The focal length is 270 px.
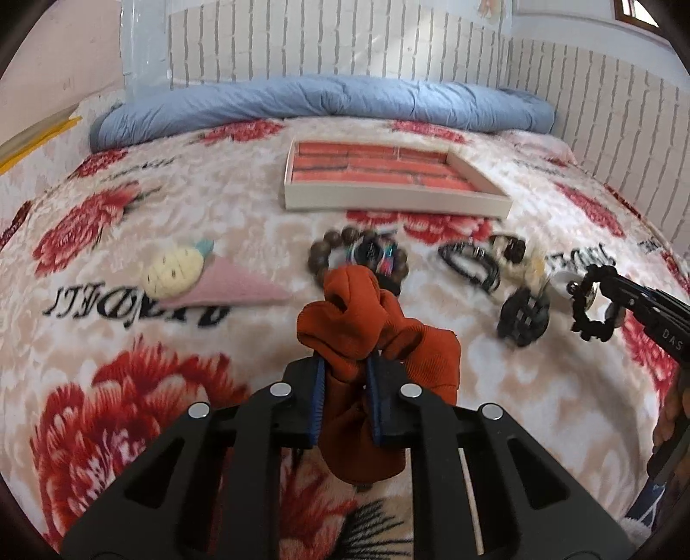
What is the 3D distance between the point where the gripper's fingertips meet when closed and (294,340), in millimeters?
66

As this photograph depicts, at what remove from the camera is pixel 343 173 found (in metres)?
0.41

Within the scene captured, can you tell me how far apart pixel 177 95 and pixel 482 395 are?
113.5 centimetres

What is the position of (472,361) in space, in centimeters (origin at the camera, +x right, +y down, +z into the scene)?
(9.5, 6.4, 17.4)

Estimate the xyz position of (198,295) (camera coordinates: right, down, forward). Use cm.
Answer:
(-11.5, 1.6, 18.7)

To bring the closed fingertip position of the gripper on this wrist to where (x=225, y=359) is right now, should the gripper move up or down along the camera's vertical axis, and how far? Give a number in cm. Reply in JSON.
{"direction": "down", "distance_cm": 2.4}

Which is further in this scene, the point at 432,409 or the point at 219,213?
the point at 219,213

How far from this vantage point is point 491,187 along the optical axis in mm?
384

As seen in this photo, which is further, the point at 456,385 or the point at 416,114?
the point at 416,114

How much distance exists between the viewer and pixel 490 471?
4.5cm

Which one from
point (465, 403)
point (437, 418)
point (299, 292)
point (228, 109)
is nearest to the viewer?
point (437, 418)

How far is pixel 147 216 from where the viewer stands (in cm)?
29.5

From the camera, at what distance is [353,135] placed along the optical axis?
0.61 metres

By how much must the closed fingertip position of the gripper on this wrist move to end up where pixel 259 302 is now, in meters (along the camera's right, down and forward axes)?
(-0.069, -0.012, 0.077)

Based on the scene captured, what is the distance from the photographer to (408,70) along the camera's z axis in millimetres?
1044

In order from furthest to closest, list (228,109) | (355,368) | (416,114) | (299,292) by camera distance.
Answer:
(416,114), (228,109), (299,292), (355,368)

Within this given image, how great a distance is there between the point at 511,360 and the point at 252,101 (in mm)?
935

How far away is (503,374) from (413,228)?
0.649 feet

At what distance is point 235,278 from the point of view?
209 millimetres

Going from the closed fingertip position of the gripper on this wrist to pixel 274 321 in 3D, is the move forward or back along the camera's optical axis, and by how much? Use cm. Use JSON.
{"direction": "forward", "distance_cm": 6.4}

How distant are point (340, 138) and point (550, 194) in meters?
0.50

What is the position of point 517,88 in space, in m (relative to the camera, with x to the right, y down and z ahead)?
(0.991, -1.065, 1.001)

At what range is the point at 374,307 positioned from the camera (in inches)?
3.72

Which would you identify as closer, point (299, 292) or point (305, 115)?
point (299, 292)

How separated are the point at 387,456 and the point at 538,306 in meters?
0.16

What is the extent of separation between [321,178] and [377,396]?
36.2cm

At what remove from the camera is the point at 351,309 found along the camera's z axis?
92mm
